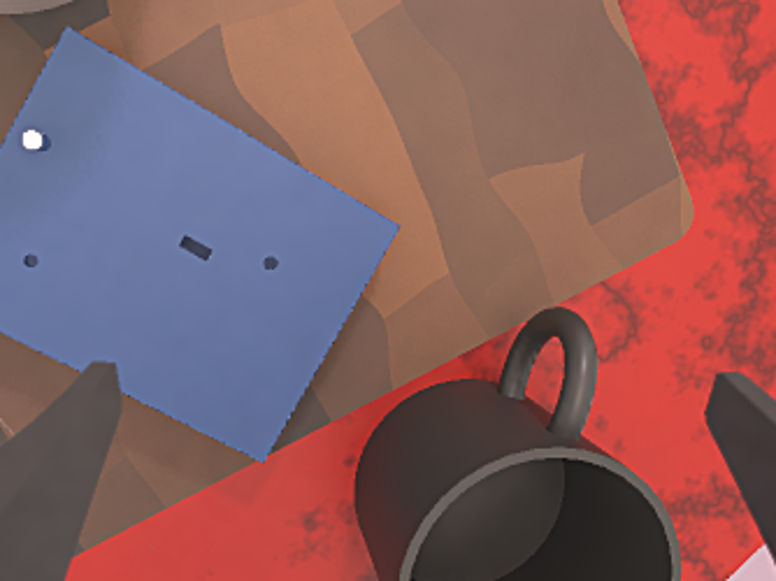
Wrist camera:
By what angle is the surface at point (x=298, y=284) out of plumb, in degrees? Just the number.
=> 90
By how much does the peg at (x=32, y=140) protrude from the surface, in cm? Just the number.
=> 1.2
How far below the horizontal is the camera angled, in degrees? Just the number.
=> 77
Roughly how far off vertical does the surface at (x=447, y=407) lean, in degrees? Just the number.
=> 0
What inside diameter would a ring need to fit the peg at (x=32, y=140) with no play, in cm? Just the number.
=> 0.5
